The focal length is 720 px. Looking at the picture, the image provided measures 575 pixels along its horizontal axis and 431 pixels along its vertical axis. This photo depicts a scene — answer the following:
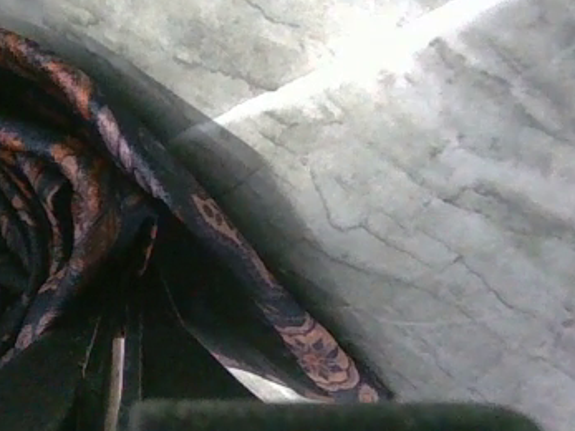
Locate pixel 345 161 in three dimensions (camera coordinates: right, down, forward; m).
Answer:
(0.007, -0.007, 0.089)

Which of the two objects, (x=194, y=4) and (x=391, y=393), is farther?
(x=391, y=393)

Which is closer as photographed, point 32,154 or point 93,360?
point 93,360

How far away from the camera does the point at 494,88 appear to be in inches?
2.75

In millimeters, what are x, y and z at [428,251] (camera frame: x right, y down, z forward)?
(16, 4, 92)

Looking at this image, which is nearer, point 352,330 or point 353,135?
point 353,135

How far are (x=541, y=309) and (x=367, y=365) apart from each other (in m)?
0.039

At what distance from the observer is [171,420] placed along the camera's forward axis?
3.3 centimetres

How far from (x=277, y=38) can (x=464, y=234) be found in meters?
0.031

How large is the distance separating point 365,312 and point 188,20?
5.0cm

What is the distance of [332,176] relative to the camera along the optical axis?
3.65 inches

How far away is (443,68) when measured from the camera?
7.2 cm

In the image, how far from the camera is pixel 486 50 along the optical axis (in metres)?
0.068

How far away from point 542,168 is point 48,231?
7.8cm

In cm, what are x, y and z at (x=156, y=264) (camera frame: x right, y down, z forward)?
(-2.3, 0.9, 12.5)

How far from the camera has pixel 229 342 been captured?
126mm

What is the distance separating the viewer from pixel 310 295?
117 millimetres

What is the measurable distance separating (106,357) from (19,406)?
0.020 metres

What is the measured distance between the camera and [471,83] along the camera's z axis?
0.071 m

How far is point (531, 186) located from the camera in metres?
0.076

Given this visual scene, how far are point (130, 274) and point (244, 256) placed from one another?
0.083 ft
